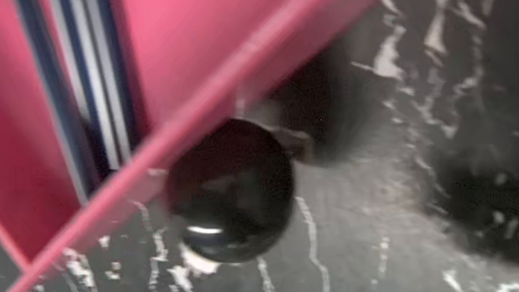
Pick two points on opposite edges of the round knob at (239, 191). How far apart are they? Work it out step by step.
Actual size ≈ 2.8 cm
Edges: (180, 237), (288, 154)
Size in pixels = √((288 − 180)² + (237 − 154)²) = 136 px
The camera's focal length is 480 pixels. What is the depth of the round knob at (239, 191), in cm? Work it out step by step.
Depth = focal length × actual size ÷ size in pixels = 480 × 2.8 ÷ 136 = 9.9 cm
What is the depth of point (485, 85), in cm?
9.8
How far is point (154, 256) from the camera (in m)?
0.180
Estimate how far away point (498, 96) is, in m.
0.097
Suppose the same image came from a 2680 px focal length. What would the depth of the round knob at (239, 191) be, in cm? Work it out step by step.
Depth = focal length × actual size ÷ size in pixels = 2680 × 2.8 ÷ 136 = 55.2 cm
